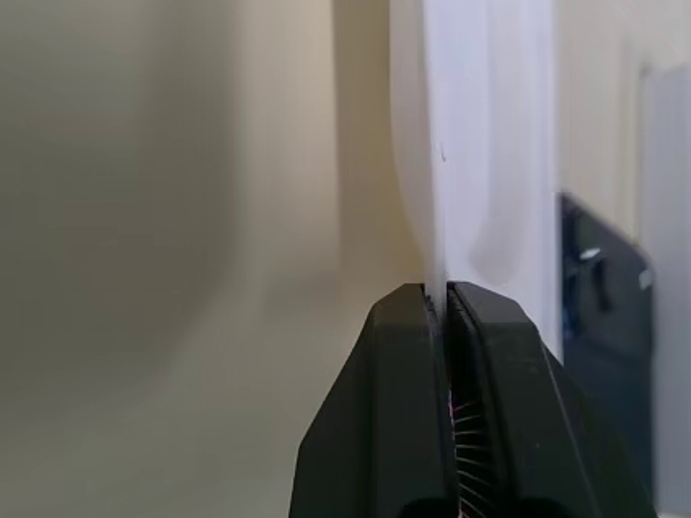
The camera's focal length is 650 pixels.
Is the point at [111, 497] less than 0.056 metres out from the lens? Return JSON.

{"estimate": false}

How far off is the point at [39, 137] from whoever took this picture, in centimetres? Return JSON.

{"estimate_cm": 8.5}

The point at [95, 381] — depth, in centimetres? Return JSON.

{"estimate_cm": 8.6}

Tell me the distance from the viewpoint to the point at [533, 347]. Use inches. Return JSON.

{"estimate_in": 2.9}

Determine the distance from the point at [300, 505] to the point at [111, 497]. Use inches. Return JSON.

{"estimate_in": 1.5}

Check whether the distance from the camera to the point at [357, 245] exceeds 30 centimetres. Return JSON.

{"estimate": false}

